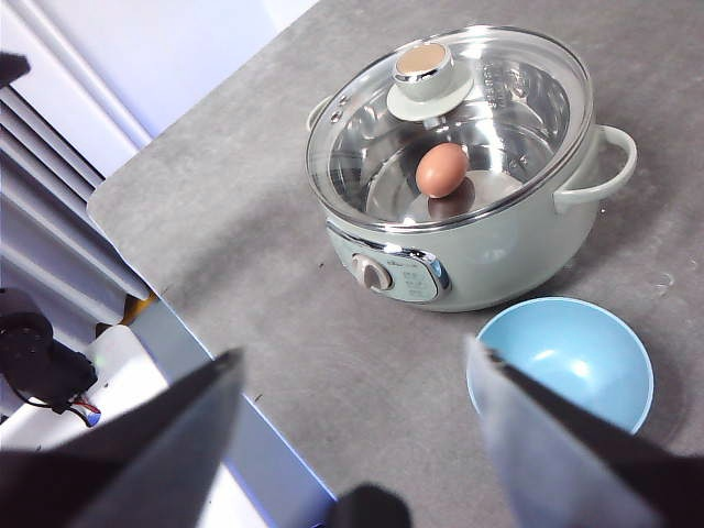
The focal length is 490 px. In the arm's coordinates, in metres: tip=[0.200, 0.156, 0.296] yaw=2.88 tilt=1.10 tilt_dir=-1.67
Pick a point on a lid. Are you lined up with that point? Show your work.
Lid: pixel (424, 72)
Spot straight below the gripper: below the image
Error right in the image ≈ 0.023 m
Error up in the image ≈ 0.282 m
Image right, in the arm's axes = (cos(yaw), sin(yaw)) = (cos(2.88), sin(2.88)) = (-0.966, 0.259)
Image up, in the arm's axes = (-sin(yaw), cos(yaw)) = (-0.259, -0.966)
Move = error right × image right + error up × image up = 0.023 × (-0.966, 0.259) + 0.282 × (-0.259, -0.966) = (-0.095, -0.266) m
New position = tip + move = (0.200, 0.156) + (-0.095, -0.266) = (0.105, -0.110) m
Distance to move = √((-0.095)² + (-0.266)²) = 0.282 m
Lined up (within 0.02 m)? 0.282 ≥ 0.02, so no
